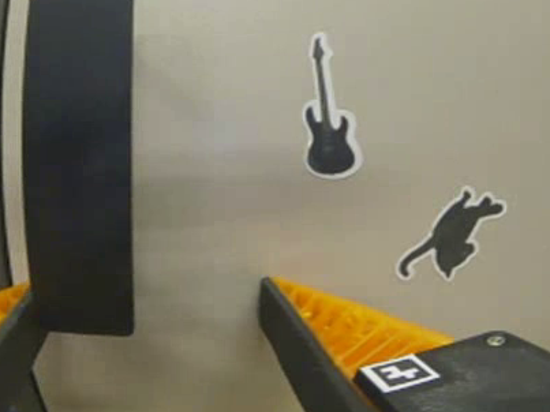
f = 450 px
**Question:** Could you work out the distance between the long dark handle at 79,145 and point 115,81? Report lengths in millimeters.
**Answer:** 23 mm.

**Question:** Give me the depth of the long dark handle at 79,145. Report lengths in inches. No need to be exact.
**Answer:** 4 in.

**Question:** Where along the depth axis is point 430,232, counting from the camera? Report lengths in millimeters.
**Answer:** 189 mm.

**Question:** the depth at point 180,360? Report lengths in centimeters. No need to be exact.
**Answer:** 17 cm.

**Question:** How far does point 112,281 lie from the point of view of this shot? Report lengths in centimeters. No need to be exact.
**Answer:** 12 cm.

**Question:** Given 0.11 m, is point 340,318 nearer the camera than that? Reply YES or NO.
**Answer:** NO.

